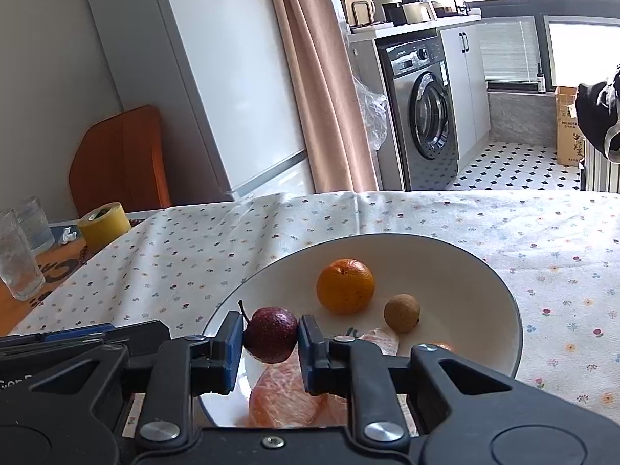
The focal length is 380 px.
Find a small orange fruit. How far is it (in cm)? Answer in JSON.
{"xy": [345, 288], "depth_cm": 26.4}
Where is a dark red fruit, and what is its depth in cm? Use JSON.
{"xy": [271, 334], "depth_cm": 12.7}
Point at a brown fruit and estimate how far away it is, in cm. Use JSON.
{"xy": [402, 311], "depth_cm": 23.5}
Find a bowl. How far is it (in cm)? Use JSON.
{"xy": [470, 311], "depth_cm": 22.0}
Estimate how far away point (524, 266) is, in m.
0.263
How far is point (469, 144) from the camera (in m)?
2.042
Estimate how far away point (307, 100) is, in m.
1.153
